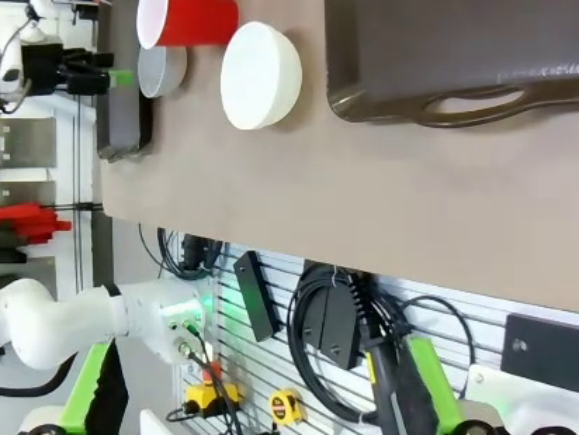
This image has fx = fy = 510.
(1) Depth comparison between the point at column 14, row 96 and the point at column 79, row 38: which is farther?
Solution: the point at column 79, row 38
(2) depth from camera for the point at column 561, row 332
Solution: 43.3 cm
(3) Determine the distance from the point at column 486, row 194 to the point at column 571, row 16.
Solution: 14.2 cm
(4) What's the camera's distance to the point at column 571, row 16?
Solution: 28.1 cm
(5) From where this photo was taken, how far away is the point at column 124, row 234?
Solution: 381.2 cm
(6) Say the depth of the point at column 58, row 230.
Solution: 383.2 cm
